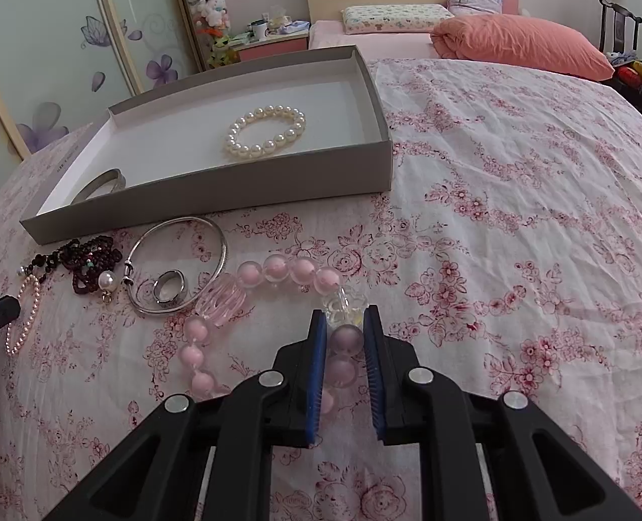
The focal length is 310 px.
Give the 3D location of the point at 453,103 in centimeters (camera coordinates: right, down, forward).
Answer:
(11.6, -13.9, 23.2)

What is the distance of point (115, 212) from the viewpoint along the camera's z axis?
0.178m

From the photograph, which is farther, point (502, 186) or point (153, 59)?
point (153, 59)

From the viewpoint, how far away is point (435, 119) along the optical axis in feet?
0.710

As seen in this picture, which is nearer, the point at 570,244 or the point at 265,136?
the point at 570,244

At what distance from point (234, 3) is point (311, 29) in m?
0.653

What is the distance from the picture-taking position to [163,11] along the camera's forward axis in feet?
4.221

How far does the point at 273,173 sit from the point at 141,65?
1.769 meters

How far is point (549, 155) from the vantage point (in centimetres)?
17.7

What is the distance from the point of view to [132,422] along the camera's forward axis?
0.113m

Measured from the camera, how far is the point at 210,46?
1669 millimetres

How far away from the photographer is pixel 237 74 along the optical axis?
0.291 meters

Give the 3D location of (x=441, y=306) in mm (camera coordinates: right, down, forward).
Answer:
(52, 21, 128)

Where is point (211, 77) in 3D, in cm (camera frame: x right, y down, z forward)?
(-12.9, -20.5, 29.2)

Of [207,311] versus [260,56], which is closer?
[207,311]

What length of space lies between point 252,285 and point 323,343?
0.210 ft

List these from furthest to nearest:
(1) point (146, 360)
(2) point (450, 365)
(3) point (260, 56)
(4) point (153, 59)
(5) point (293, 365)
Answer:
(3) point (260, 56) > (4) point (153, 59) > (1) point (146, 360) > (2) point (450, 365) > (5) point (293, 365)

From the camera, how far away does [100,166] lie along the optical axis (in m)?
0.267

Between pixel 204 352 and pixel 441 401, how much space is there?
10.7 cm

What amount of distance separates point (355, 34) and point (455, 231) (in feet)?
5.513

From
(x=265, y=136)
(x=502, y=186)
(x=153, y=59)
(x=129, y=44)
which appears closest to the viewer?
(x=502, y=186)

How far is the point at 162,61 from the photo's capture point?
1418 mm

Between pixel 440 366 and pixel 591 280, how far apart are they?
9.9cm
